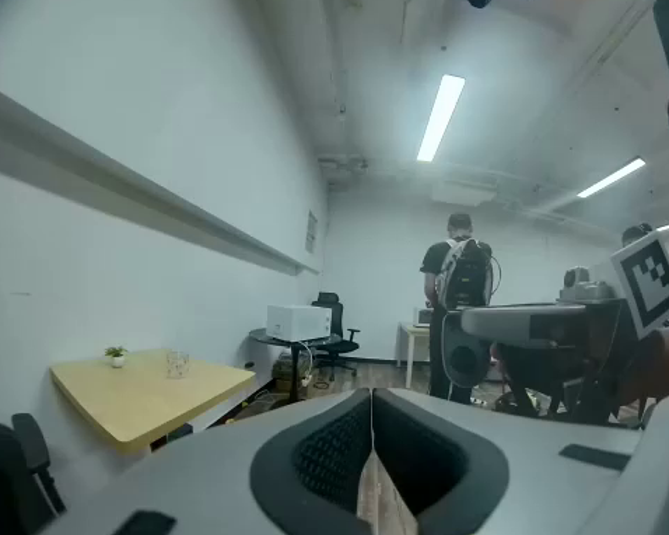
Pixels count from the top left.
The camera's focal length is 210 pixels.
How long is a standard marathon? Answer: About 42.2 kilometres
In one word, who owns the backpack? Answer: Unknown
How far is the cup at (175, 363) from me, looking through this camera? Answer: ~0.63m
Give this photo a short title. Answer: Person with a backpack in a white workroom
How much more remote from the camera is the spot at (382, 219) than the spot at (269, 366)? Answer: ~1.38m
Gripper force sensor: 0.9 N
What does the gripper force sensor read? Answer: The gripper force sensor reads 0.9 N.
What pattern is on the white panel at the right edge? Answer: It has a black and white blocky square marker, like a fiducial tag.
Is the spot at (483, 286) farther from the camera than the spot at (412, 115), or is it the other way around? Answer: The spot at (412, 115)
